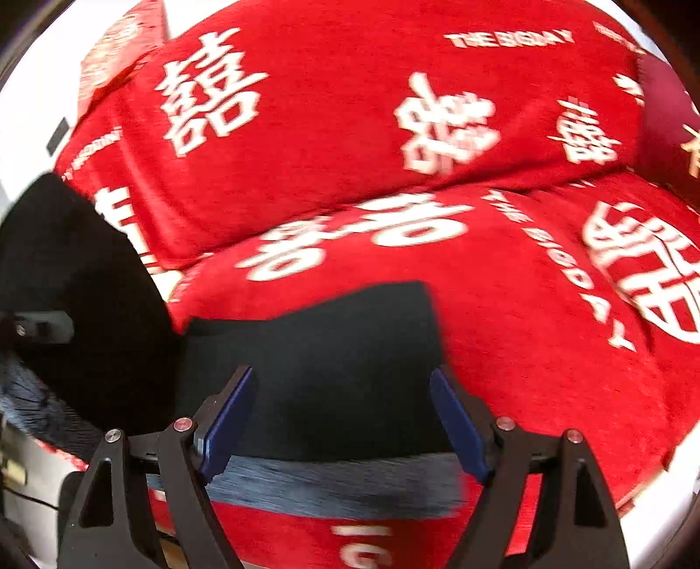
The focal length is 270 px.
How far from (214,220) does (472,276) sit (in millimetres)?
479

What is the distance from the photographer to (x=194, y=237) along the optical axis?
1.694ft

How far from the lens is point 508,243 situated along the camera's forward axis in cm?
29.4

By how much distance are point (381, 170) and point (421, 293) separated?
28.7cm

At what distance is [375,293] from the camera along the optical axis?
0.23 metres

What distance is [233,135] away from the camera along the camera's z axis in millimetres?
391

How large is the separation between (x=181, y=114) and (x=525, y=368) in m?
0.67

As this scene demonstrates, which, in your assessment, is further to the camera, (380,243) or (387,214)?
(387,214)

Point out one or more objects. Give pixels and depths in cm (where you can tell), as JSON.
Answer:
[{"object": "red sofa cover", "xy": [503, 350], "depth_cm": 20.2}, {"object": "black pants", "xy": [324, 377]}, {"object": "grey ribbed waistband", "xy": [333, 482]}]

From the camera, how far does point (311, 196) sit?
457mm

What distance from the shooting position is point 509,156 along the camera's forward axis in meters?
0.36

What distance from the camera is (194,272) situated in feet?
1.71

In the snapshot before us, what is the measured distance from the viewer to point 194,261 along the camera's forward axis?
561 millimetres

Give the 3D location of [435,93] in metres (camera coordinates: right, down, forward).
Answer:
(0.153, -0.340, 0.334)

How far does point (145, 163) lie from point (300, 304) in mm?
520

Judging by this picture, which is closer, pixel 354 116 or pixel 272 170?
pixel 354 116

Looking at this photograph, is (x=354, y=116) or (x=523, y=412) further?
(x=354, y=116)

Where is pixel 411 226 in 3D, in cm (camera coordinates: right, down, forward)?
(9.8, -10.3, 37.3)
